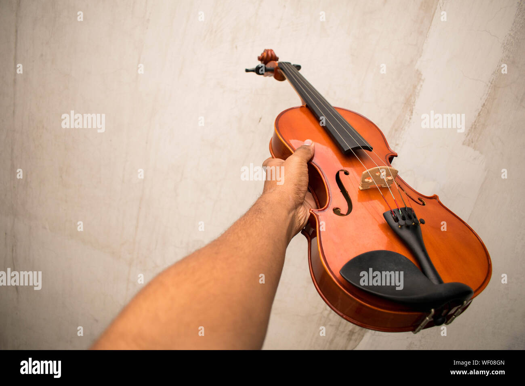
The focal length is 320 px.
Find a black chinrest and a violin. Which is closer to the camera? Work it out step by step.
Black chinrest: at (404, 282), depth ≈ 36.7 cm
Violin: at (374, 221), depth ≈ 45.5 cm
Depths: 36.7 < 45.5
Closer to the camera: black chinrest
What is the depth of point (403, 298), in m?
0.34
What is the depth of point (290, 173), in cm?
52.6
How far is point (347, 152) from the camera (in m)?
0.57
